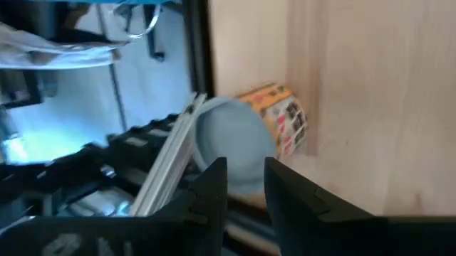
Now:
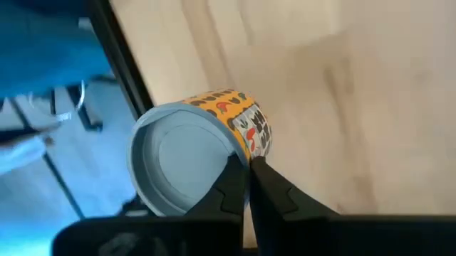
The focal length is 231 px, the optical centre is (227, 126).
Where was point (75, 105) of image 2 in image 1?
[146, 27]
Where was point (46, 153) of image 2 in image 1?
[112, 64]
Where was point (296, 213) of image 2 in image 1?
on the gripper
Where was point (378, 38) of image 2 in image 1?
out of view
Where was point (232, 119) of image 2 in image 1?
moved
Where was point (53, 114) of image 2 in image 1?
[126, 31]
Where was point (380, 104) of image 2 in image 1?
out of view
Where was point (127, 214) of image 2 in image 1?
[152, 131]
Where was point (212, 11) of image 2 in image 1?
out of view
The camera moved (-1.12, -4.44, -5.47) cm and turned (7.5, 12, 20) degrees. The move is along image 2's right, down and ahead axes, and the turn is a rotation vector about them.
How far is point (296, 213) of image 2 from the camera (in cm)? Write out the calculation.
In image 1: it moves with the camera, so can't triangulate
Depth ≈ 5.7 cm
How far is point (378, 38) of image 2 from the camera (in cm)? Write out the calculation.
In image 1: out of view, so can't triangulate
Depth ≈ 16.5 cm
